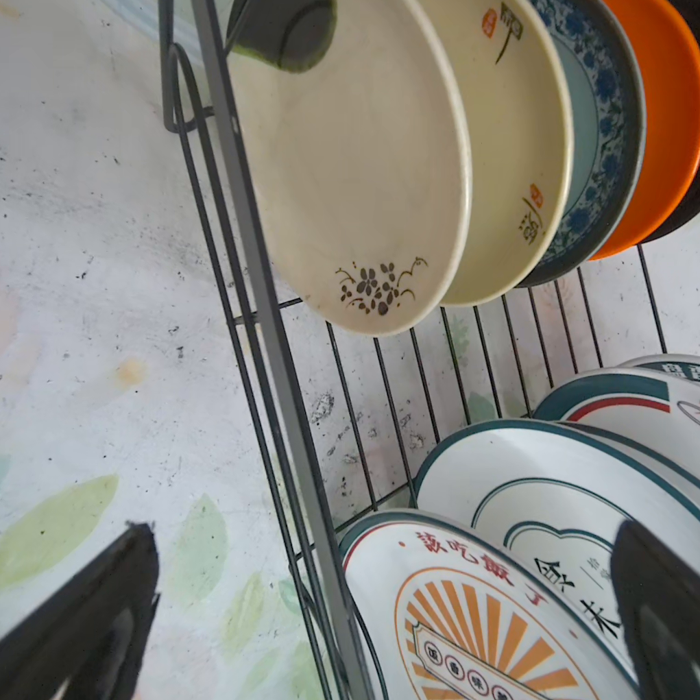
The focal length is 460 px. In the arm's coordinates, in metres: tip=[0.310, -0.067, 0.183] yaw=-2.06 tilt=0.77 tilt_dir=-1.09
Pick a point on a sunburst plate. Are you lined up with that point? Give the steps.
Sunburst plate: at (480, 634)
Going straight down, the gripper lands at: (223, 439)
Gap right in the picture ~ 0.087 m
Gap up in the picture ~ -0.068 m
Picture right, in the arm's axes = (cos(yaw), sin(yaw)) = (cos(-2.06), sin(-2.06)) = (-0.470, -0.883)
Picture up, in the arm's axes = (-sin(yaw), cos(yaw)) = (0.883, -0.470)
Move = gap right * picture right + gap up * picture up = 0.087 * (-0.470, -0.883) + (-0.068) * (0.883, -0.470) = (-0.101, -0.045) m
Goal = tip + move = (0.310, -0.067) + (-0.101, -0.045) = (0.209, -0.112) m
Length of the move = sqrt((-0.101)**2 + (-0.045)**2) = 0.111 m
Lined up (within 0.02 m)? 0.111 >= 0.02, so no
